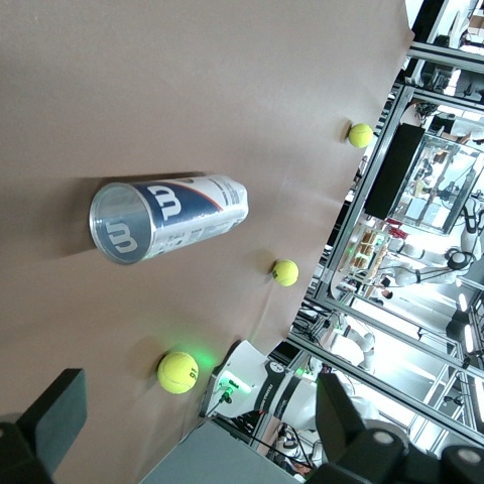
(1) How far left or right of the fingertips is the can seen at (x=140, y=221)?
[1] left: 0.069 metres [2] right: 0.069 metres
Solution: [1] left: 0.069 metres
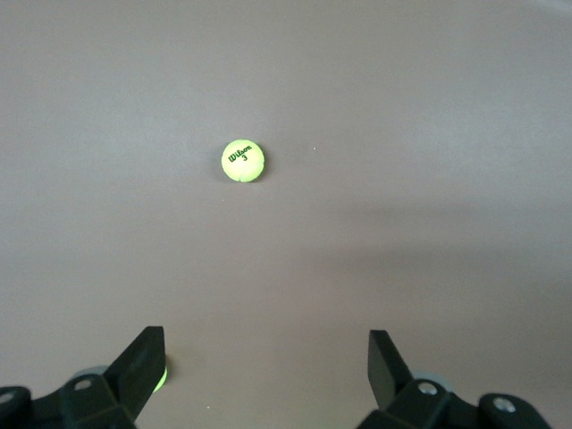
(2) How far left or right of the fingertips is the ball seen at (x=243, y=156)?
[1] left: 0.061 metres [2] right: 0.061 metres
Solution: [1] left: 0.061 metres
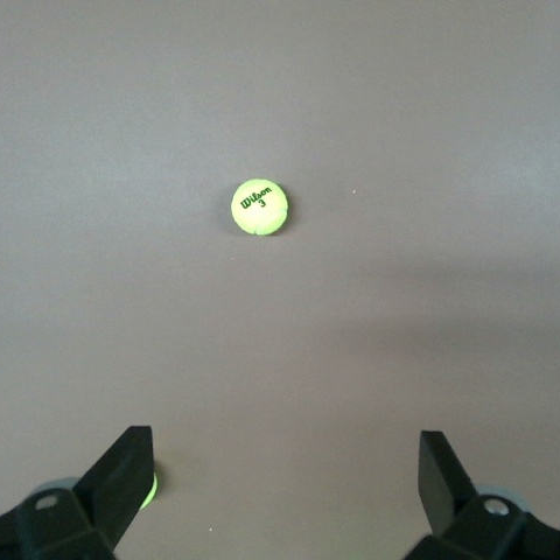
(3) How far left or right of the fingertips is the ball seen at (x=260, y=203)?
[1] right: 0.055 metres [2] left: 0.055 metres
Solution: [2] left: 0.055 metres
